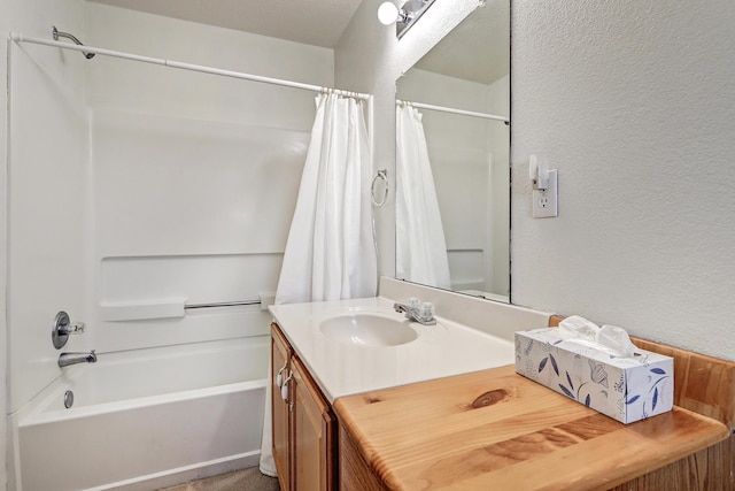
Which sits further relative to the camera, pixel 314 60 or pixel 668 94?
pixel 314 60

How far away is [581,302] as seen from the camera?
743 mm

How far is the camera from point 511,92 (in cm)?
92

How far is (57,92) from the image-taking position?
1.58 m

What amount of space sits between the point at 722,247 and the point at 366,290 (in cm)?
131

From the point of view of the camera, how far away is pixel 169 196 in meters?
2.04

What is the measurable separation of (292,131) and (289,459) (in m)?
1.95

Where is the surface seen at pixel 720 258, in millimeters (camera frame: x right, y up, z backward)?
(565, -20, -531)

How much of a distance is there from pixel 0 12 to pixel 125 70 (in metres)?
0.79

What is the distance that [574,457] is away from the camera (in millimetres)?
426

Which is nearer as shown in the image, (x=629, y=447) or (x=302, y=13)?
(x=629, y=447)

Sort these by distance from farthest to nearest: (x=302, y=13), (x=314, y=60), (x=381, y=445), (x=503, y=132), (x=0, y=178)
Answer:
1. (x=314, y=60)
2. (x=302, y=13)
3. (x=0, y=178)
4. (x=503, y=132)
5. (x=381, y=445)

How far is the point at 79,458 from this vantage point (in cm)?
125

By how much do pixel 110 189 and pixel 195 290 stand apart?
75 cm

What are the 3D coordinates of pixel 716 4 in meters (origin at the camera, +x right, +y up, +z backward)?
(0.56, 0.38, -0.53)

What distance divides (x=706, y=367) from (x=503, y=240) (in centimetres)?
50

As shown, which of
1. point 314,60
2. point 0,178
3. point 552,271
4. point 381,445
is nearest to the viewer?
point 381,445

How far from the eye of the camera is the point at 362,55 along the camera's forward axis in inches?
74.9

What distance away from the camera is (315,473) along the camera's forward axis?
0.74 m

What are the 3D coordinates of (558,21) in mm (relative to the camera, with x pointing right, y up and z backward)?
(449, 526, -779)

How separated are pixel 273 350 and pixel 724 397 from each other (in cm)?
123

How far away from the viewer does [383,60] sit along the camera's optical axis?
1.65 metres
